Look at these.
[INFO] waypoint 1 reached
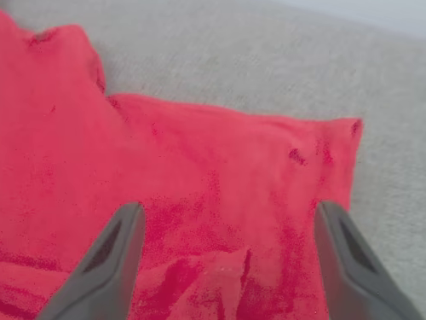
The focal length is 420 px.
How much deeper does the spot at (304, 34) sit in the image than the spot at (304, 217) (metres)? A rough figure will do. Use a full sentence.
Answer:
The range offset of the spot at (304, 34) beyond the spot at (304, 217) is 0.08 metres.
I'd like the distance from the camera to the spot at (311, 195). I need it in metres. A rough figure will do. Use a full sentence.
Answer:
The z-distance from the camera to the spot at (311, 195) is 0.21 metres.
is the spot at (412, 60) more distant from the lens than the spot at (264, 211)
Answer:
Yes
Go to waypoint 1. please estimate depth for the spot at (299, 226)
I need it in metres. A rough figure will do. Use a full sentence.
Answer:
The spot at (299, 226) is at a depth of 0.20 metres.
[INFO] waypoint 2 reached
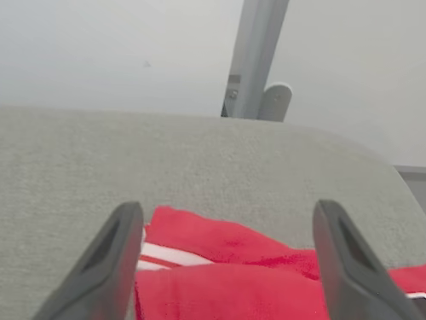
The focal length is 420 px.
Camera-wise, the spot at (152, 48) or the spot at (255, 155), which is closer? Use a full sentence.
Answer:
Measured from the camera, the closer of the spot at (152, 48) and the spot at (255, 155) is the spot at (255, 155).
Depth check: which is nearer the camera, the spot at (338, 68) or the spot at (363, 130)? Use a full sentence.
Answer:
Of the spot at (338, 68) and the spot at (363, 130), the shallower in depth is the spot at (338, 68).
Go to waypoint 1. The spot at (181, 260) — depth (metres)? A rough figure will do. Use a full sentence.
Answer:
The camera sees the spot at (181, 260) at a depth of 0.19 metres.
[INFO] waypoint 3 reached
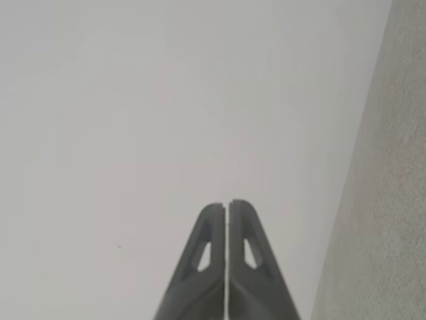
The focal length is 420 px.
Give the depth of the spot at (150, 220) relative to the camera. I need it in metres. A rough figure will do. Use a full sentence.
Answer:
The camera sees the spot at (150, 220) at a depth of 0.65 metres.
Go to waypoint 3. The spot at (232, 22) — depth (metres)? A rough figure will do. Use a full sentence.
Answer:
The distance from the camera to the spot at (232, 22) is 0.52 metres.
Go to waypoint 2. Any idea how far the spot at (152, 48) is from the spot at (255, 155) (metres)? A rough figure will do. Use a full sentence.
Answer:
The segment joining the spot at (152, 48) and the spot at (255, 155) has a length of 0.22 metres.
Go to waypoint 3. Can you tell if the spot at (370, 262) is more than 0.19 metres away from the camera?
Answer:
Yes
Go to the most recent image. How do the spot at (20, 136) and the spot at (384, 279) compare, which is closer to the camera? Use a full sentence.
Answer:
Checking the spot at (20, 136) against the spot at (384, 279), the one with less depth is the spot at (384, 279).
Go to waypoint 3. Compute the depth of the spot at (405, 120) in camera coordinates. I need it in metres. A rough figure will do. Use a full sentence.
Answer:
The spot at (405, 120) is at a depth of 0.30 metres.
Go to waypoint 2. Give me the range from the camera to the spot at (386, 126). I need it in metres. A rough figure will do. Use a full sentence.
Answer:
The range from the camera to the spot at (386, 126) is 0.83 metres.
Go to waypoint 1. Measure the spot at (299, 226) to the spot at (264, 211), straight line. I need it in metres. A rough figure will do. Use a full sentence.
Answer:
The estimated distance from the spot at (264, 211) to the spot at (299, 226) is 0.02 metres.
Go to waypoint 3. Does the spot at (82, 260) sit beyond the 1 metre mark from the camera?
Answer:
No
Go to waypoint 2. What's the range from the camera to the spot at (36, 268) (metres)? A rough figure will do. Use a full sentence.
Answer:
The spot at (36, 268) sits 0.27 metres from the camera.
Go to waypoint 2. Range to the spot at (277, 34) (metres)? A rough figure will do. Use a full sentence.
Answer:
The distance between the lens and the spot at (277, 34) is 0.63 metres.
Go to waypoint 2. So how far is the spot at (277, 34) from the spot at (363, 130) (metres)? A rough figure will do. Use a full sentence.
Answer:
Measured in 3D, the distance from the spot at (277, 34) to the spot at (363, 130) is 0.31 metres.
